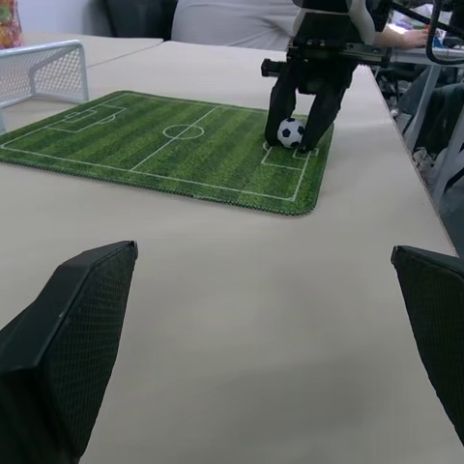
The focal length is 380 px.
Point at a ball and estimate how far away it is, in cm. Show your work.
Pixel: (291, 130)
Opposite edges: (286, 147), (294, 119)
Size in the image = √((294 − 286)² + (147 − 119)²) = 29 px
True size ≈ 2.1 cm
Depth = focal length × true size ÷ size in the image = 380 × 2.1 ÷ 29 = 27.5 cm
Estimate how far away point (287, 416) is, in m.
0.110
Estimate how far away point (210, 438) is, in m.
0.102
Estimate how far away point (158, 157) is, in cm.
25.9
